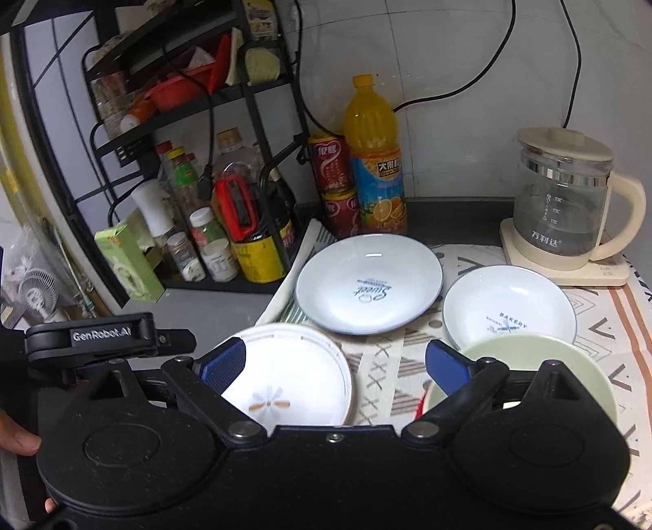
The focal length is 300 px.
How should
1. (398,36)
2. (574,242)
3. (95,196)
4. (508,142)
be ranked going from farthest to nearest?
1. (95,196)
2. (508,142)
3. (398,36)
4. (574,242)

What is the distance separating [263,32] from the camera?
0.332m

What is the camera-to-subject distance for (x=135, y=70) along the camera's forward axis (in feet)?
1.412

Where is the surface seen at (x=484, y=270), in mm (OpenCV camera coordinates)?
(199, -2, 367)

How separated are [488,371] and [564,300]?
0.317 m

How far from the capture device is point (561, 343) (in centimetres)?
18.5

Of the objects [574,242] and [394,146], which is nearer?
[574,242]

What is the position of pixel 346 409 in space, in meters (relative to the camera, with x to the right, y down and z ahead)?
(0.012, 0.129, 0.265)

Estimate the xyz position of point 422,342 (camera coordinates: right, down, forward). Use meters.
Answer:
(0.104, 0.083, 0.340)

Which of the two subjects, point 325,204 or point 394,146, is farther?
point 325,204

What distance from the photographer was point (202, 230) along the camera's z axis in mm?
458

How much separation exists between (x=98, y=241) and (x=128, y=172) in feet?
1.079

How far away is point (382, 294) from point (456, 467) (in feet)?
1.200

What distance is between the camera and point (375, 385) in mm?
309

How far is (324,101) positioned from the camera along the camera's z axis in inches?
17.52

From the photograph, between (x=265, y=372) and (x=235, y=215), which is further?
(x=235, y=215)

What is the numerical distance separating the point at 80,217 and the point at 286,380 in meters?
1.081

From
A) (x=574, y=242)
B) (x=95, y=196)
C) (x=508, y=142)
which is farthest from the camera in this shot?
(x=95, y=196)

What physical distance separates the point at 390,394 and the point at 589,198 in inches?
13.43

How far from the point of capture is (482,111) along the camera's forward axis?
0.398 meters

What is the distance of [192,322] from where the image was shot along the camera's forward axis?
0.461 meters

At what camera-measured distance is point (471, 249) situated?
442mm

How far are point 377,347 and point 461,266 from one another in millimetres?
184
